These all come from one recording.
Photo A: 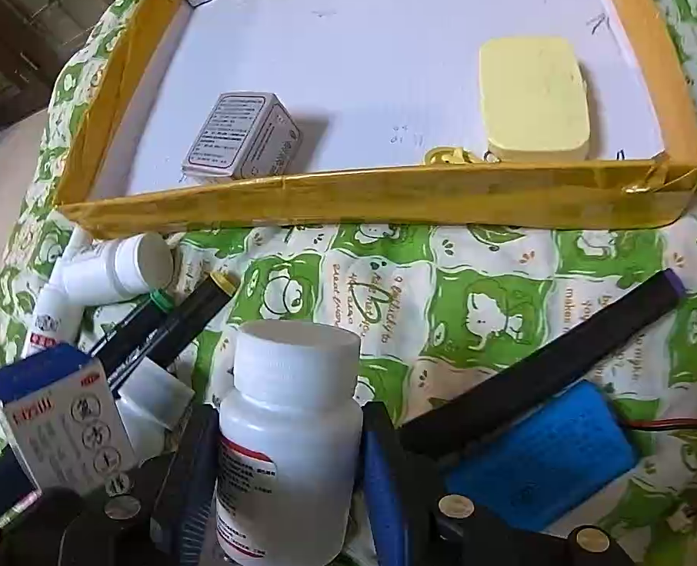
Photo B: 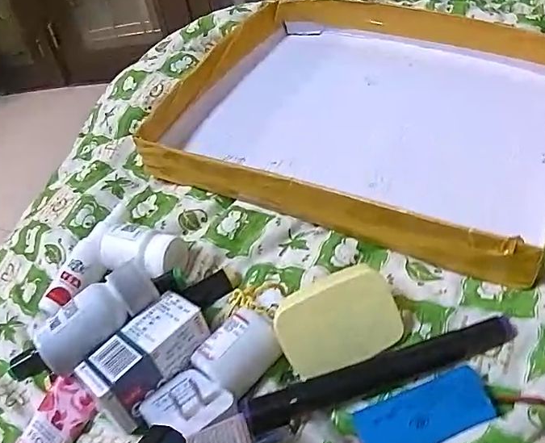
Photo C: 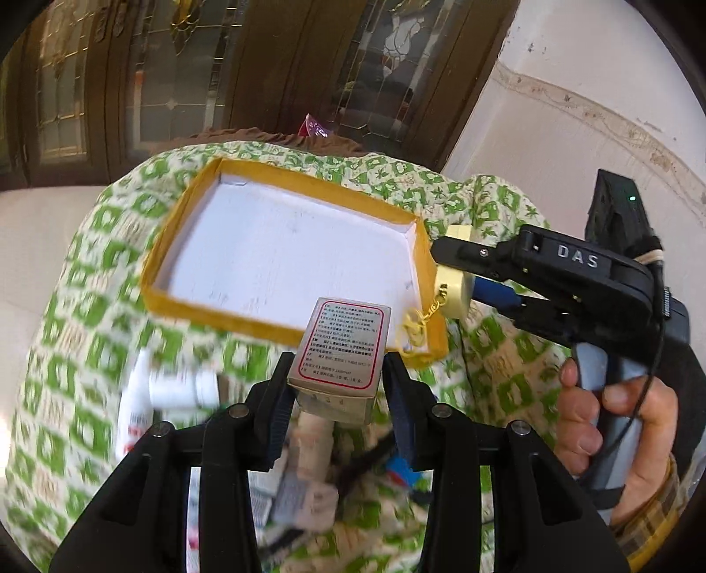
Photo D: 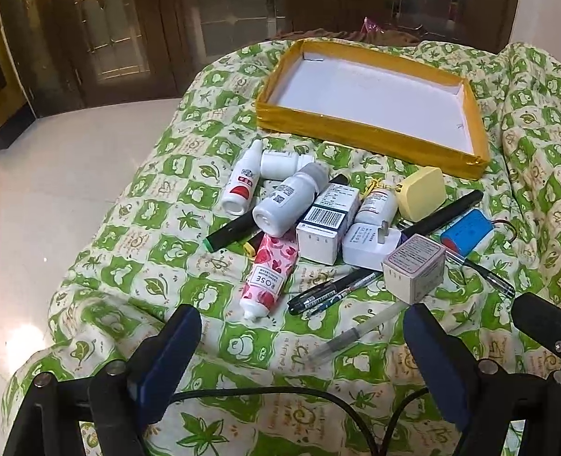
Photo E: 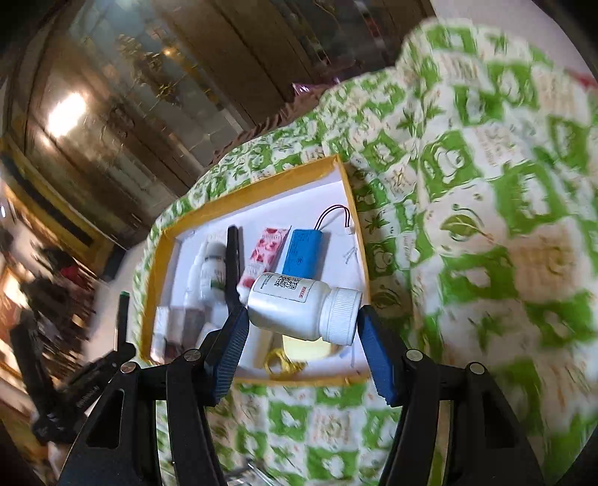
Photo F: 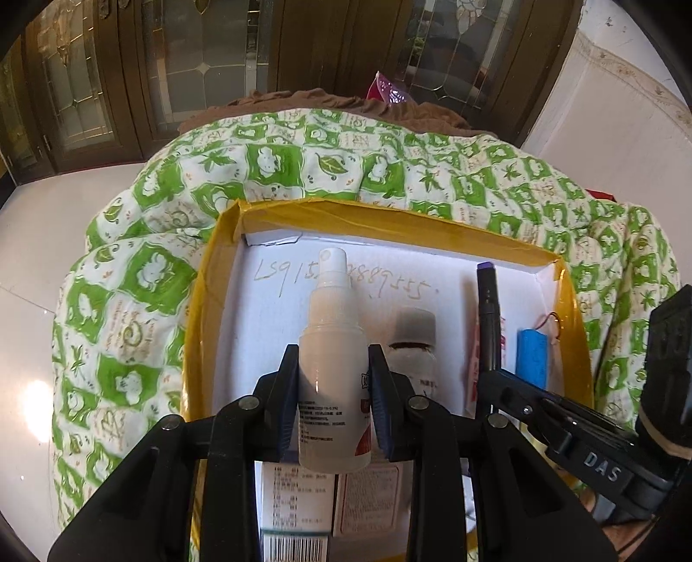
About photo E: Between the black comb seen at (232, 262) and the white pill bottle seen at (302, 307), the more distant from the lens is the black comb.
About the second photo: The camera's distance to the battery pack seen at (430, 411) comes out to twenty-one centimetres.
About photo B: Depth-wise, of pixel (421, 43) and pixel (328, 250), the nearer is pixel (328, 250).
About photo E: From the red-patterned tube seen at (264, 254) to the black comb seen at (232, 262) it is five centimetres.
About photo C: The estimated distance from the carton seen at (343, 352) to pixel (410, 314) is twenty-three centimetres.
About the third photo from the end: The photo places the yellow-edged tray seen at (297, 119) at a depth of thirty-four centimetres.
